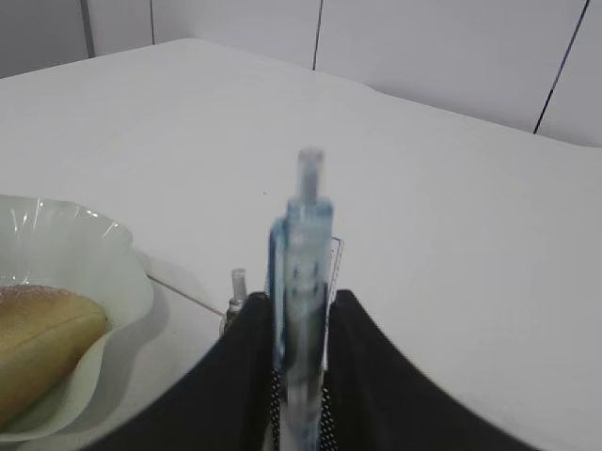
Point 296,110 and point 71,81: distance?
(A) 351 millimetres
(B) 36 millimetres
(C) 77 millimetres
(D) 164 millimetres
A
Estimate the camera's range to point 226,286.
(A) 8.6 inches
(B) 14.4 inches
B
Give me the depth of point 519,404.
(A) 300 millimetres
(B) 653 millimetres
A
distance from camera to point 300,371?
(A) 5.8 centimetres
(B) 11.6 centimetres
B
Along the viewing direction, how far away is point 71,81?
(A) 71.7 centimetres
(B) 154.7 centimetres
A
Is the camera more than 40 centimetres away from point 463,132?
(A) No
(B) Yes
B
